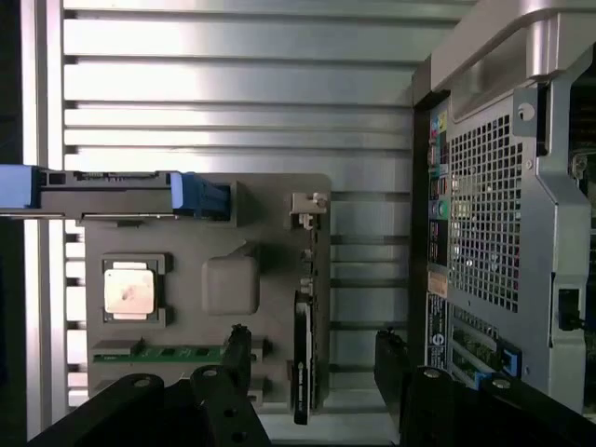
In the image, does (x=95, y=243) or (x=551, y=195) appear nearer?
(x=551, y=195)

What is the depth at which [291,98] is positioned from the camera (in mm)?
329

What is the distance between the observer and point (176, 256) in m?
0.32

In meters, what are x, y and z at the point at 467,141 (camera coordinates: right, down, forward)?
(0.117, -0.060, 0.252)

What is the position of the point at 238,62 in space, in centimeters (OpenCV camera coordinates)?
(-5.2, -14.8, 32.7)

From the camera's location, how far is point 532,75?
17.7 cm

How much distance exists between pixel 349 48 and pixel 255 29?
86 millimetres

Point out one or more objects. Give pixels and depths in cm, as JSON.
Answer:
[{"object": "green memory stick", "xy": [169, 354], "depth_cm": 30.9}, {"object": "gpu", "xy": [304, 358], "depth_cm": 25.5}, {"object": "holder", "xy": [227, 283], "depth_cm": 18.6}, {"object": "case wall", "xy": [503, 213], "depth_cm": 21.0}]

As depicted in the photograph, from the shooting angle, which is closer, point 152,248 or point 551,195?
point 551,195

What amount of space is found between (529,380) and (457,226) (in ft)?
0.37

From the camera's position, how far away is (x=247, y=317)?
1.073 feet

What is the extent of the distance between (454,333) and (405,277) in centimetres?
6.2

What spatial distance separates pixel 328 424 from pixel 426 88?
1.007 ft

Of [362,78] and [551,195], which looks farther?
[362,78]

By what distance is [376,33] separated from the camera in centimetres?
32.8

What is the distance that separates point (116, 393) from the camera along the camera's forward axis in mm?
88

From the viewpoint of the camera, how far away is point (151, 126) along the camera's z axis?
0.33m

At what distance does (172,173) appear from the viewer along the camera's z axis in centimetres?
16.6
